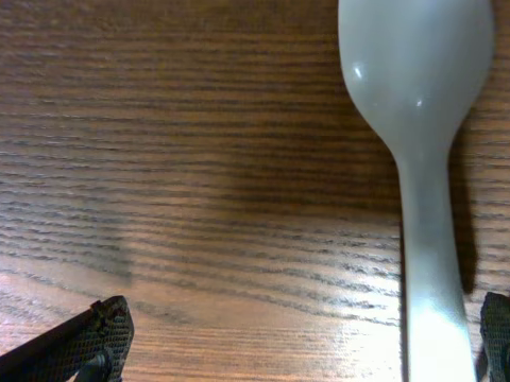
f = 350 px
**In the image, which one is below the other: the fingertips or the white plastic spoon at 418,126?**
the fingertips

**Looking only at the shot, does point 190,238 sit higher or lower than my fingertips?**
higher

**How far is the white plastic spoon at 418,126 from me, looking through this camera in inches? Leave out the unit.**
3.3

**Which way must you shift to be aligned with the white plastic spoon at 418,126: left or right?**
right

